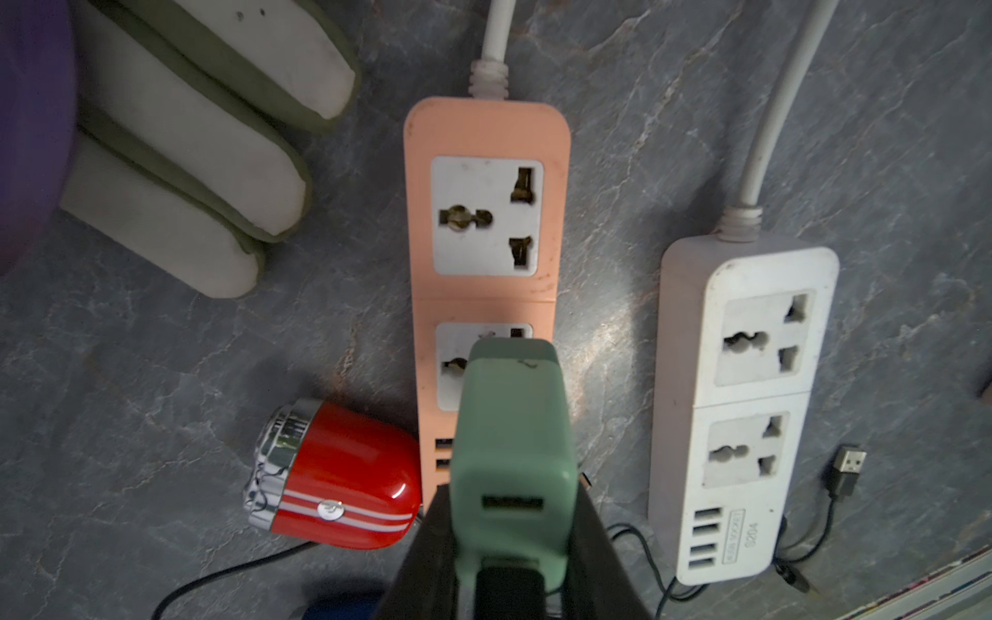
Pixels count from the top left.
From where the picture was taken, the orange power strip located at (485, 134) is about 9.5 cm away.
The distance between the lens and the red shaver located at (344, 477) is 13.8 cm.
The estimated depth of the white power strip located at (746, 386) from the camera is 13.4 cm.
